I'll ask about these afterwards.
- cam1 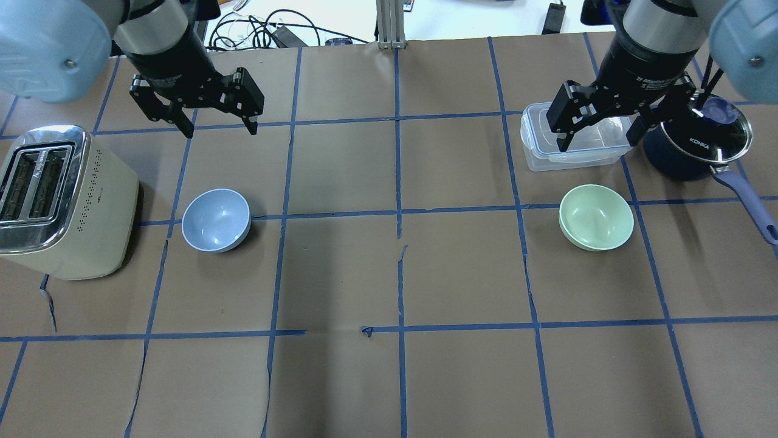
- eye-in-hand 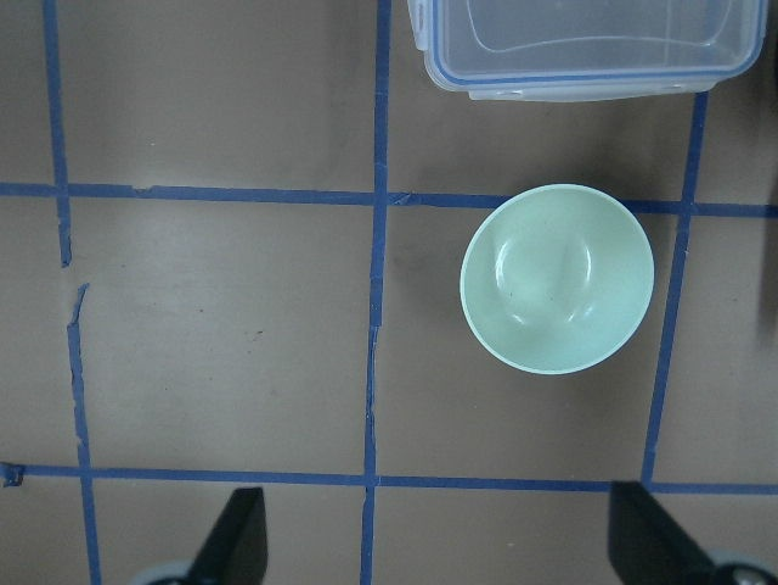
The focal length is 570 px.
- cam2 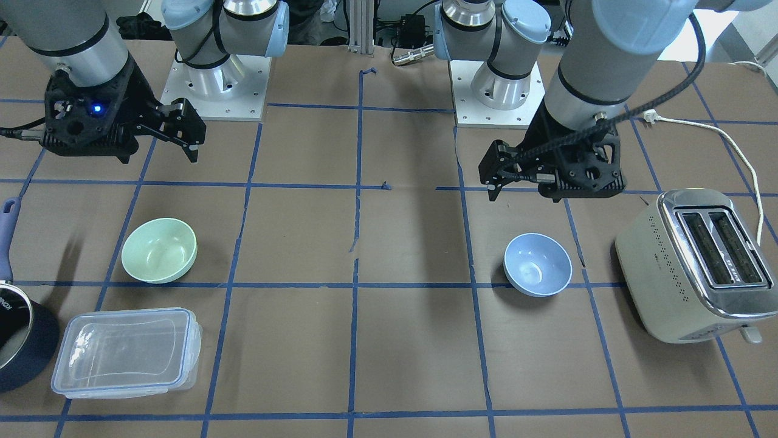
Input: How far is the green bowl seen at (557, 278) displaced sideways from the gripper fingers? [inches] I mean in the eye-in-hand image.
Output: Around 5 inches right.
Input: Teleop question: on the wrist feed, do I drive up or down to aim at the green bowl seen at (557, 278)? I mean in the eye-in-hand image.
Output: Up, as the camera sees it.
